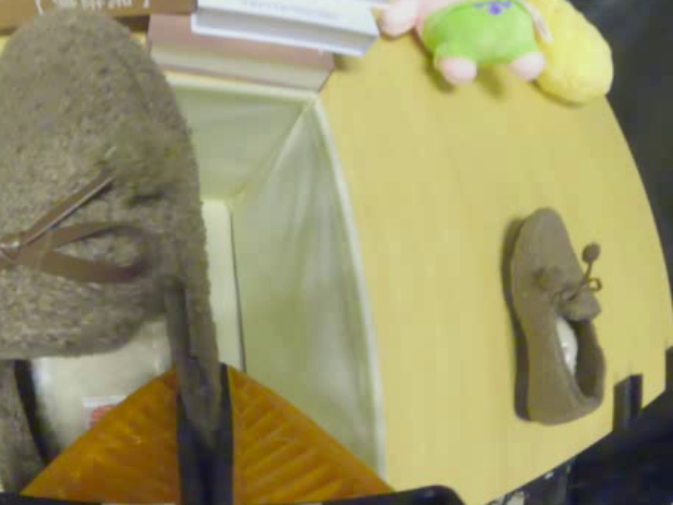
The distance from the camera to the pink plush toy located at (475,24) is 46.1 cm.
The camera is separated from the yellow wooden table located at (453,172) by 48.7 cm.
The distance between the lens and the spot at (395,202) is 44.3 cm.
